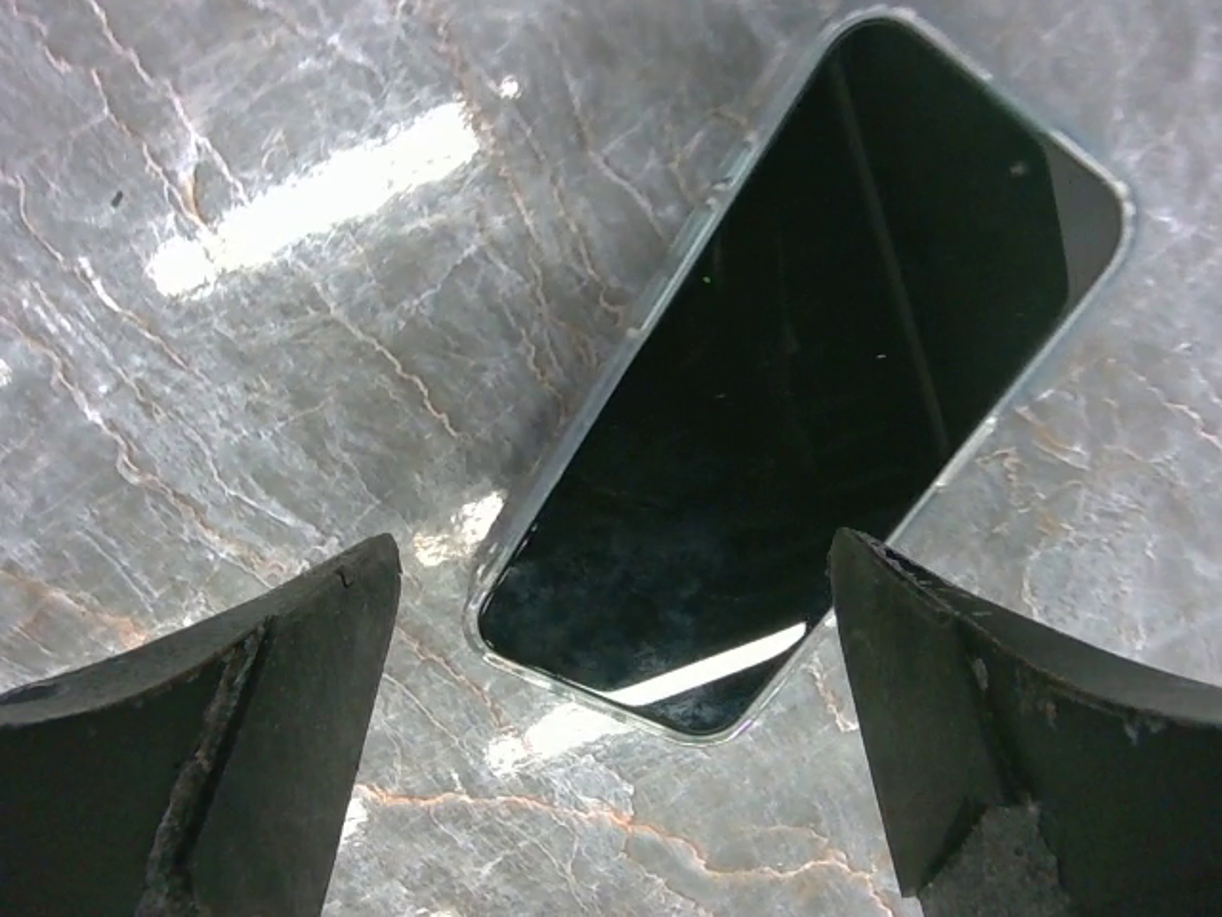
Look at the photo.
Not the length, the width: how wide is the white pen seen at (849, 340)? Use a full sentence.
There isn't a white pen in this view.
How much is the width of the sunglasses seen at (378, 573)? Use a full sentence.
I don't see the sunglasses anywhere in the frame.
Locate the phone and estimate the distance from the camera (inches).
(821, 344), 5.8 inches
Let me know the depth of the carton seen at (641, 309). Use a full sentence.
I can't see the carton here.
